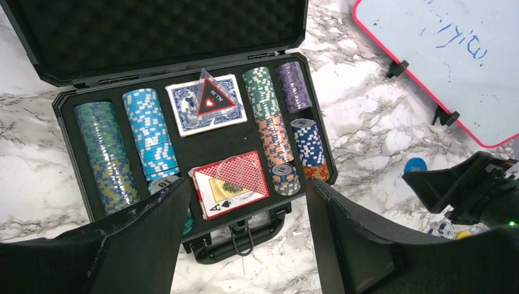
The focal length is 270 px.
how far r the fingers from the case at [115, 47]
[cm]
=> About 26.7 cm.
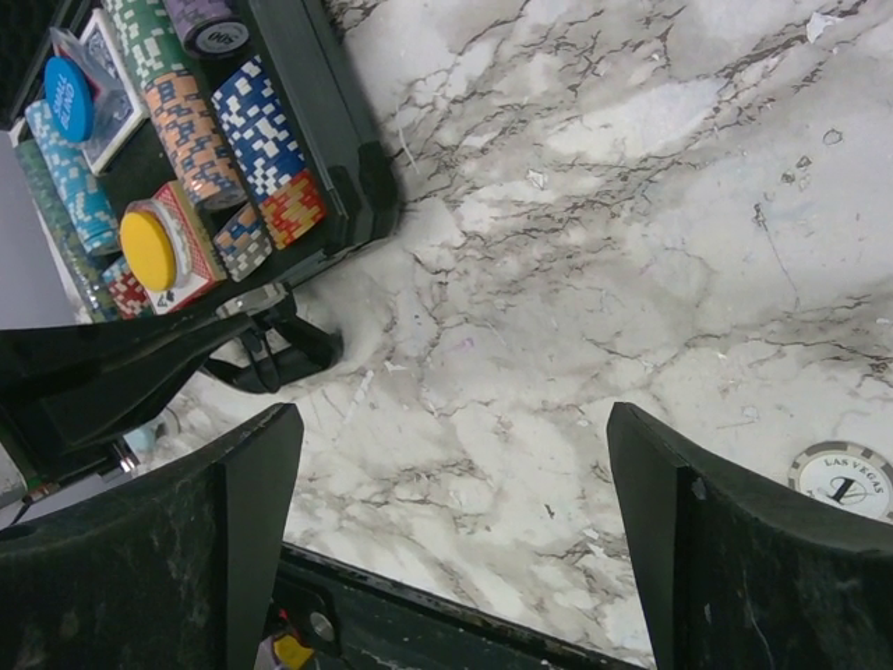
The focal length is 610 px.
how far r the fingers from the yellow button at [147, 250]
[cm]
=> About 29.7 cm.
